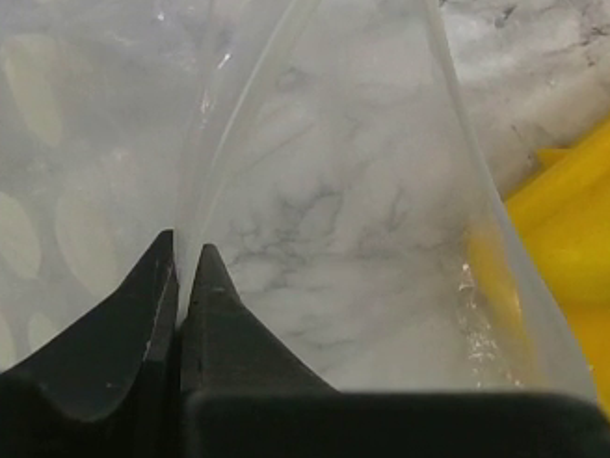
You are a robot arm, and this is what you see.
The spot at pixel (512, 66) lies at roughly 330 mm from the camera.
Seen from the camera, the spot at pixel (99, 444) lies at a depth of 48 mm.
From the camera's viewpoint, the closer of the spot at pixel (181, 250) and the spot at pixel (519, 157) is the spot at pixel (181, 250).
From the lens, the spot at pixel (397, 257) is about 333 mm away.
In camera coordinates, the spot at pixel (408, 246) has a depth of 333 mm.
From the lens, the spot at pixel (432, 311) is about 338 mm away.
